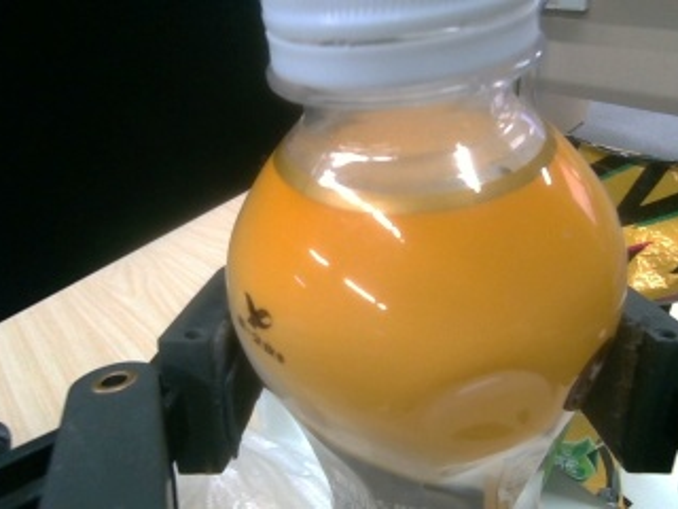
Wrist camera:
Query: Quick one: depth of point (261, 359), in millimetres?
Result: 69 mm
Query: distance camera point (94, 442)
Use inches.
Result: 2.2 in
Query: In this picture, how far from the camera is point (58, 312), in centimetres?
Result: 51.2 cm
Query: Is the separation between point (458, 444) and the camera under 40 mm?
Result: No
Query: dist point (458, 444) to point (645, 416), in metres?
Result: 0.034 m
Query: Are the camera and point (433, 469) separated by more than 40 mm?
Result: Yes
